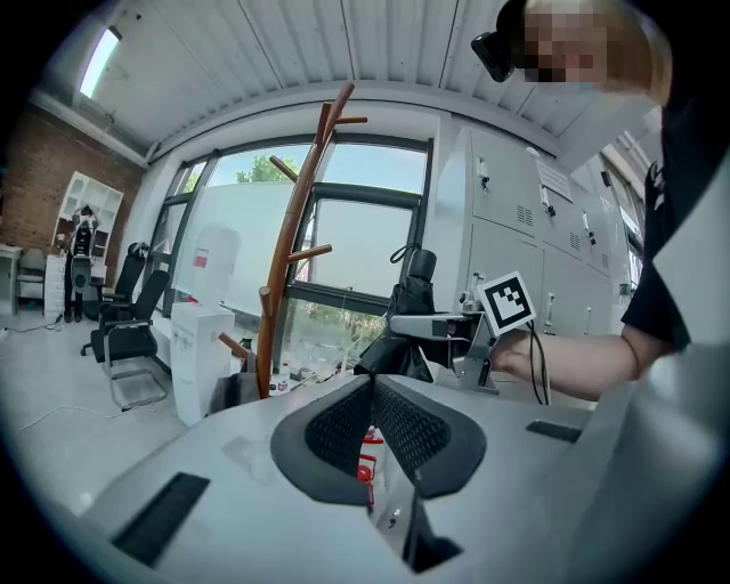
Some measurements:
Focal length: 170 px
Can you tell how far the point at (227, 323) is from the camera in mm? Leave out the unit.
871
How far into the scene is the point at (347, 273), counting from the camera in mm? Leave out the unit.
1336
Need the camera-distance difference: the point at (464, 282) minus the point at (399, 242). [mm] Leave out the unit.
-839
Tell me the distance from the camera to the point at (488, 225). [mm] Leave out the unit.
443
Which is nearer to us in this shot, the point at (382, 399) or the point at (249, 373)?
point at (382, 399)
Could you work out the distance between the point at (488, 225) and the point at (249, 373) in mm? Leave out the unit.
720
